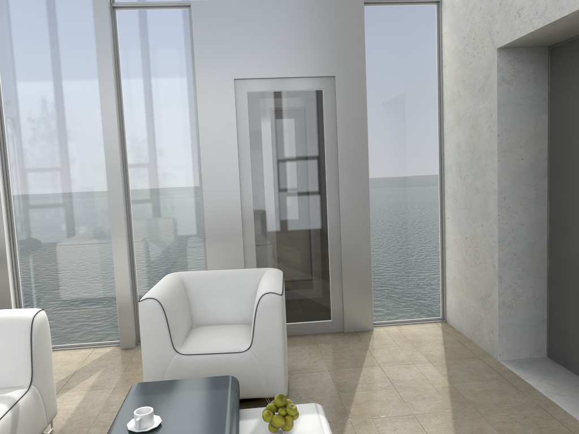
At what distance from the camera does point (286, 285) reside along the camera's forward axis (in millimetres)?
4141

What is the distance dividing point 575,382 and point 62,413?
10.2 ft

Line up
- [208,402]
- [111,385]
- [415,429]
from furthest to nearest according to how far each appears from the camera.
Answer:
[111,385] > [415,429] > [208,402]

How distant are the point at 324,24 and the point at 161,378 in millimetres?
2852

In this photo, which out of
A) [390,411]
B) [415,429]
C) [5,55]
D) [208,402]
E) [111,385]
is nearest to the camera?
[208,402]

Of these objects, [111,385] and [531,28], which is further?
[111,385]

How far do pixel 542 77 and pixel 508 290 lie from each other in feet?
4.70

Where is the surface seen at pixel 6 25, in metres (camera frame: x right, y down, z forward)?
(-2.17, -1.47, 3.84)

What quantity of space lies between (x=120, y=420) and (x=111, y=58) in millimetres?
2782

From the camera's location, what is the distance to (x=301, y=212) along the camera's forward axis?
13.4 ft

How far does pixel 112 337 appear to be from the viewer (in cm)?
413

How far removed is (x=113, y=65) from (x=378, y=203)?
93.7 inches

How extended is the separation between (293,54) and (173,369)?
98.7 inches

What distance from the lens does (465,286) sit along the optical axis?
3934 mm

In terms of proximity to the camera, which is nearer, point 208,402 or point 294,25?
point 208,402

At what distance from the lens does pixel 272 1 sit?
3.89 metres

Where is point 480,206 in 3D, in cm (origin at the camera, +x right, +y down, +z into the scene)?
(137, -8, 360)

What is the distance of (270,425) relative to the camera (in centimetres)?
209

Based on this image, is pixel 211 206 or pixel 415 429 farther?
pixel 211 206

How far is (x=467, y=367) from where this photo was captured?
337 cm

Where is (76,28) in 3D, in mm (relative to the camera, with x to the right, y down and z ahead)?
(-1650, -1462, 3887)

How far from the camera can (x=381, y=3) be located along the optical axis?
4081 millimetres

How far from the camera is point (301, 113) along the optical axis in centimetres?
402
